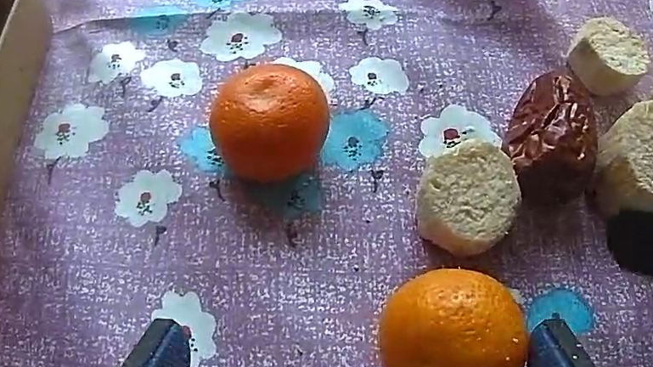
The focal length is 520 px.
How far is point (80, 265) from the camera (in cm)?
13.6
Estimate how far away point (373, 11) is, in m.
0.185
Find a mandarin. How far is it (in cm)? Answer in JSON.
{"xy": [453, 330], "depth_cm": 10.8}
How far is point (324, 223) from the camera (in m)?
0.148
